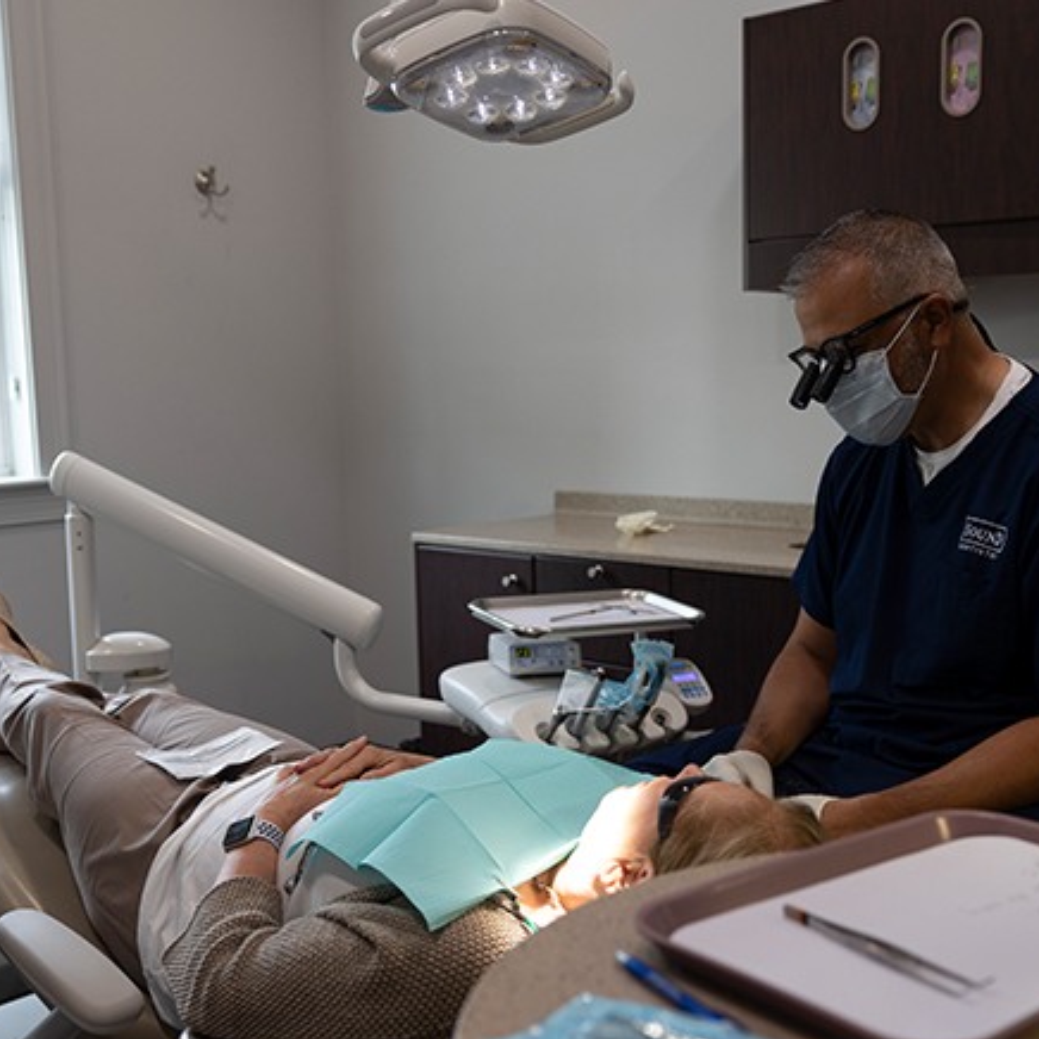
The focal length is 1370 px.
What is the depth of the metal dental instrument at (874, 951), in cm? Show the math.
Edges: (784, 909), (976, 991)
Actual size: about 10.5 cm
Size in pixels = sqrt((976 - 784)^2 + (991 - 909)^2) = 209 px
Distance from the camera = focal length * actual size / size in pixels = 1370 * 10.5 / 209 = 68.8 cm
